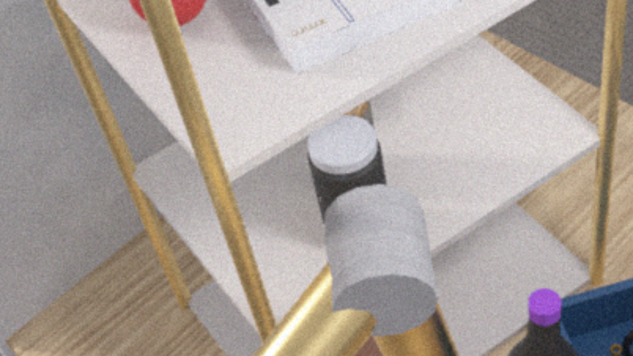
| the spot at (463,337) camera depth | 131cm |
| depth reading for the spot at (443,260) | 139cm |
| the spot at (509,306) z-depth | 133cm |
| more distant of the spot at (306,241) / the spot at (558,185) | the spot at (558,185) |
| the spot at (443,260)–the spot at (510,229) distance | 10cm |
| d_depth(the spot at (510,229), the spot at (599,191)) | 20cm |
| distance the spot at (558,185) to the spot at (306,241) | 48cm |
